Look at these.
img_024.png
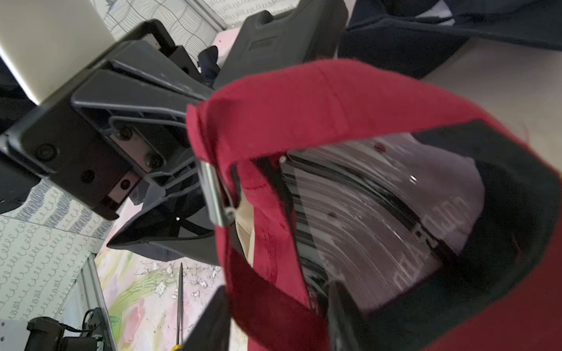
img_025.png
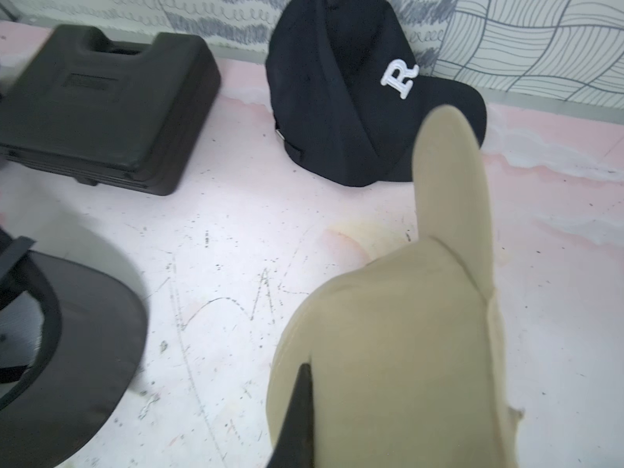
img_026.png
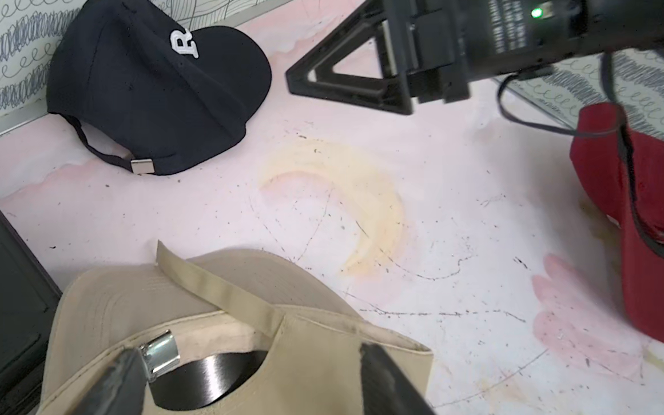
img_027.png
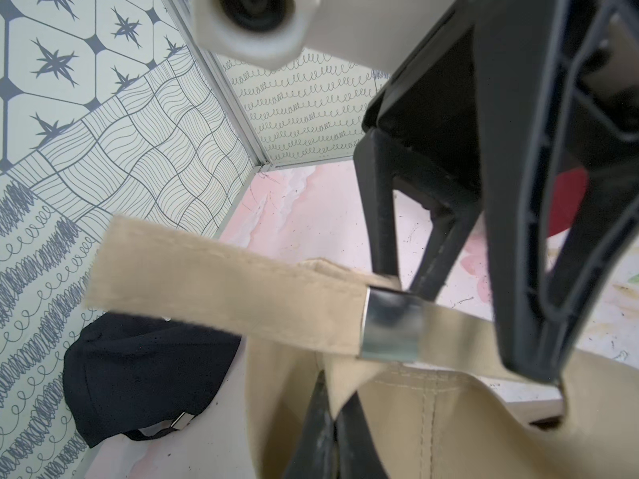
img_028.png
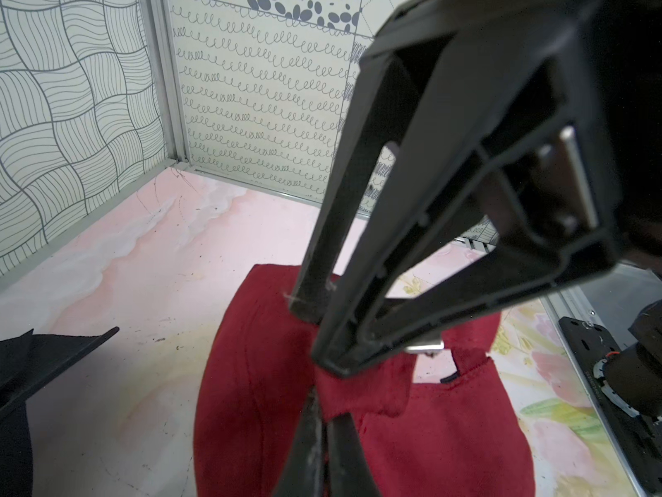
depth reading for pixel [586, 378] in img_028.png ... 37.6 cm
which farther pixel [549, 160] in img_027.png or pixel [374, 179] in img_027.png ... Pixel [374, 179] in img_027.png
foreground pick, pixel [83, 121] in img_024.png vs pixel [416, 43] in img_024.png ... Pixel [83, 121] in img_024.png
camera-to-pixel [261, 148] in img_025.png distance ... 33.3 cm
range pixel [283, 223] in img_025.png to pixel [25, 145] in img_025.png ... 30.0 cm
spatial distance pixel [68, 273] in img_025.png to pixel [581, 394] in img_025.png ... 47.9 cm
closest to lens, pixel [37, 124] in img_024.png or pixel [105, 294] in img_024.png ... Pixel [37, 124] in img_024.png
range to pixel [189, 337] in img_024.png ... 7.4 cm
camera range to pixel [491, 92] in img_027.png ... 6.0 cm
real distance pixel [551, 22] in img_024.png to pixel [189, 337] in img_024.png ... 35.9 cm
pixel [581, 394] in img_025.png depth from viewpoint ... 22.2 cm
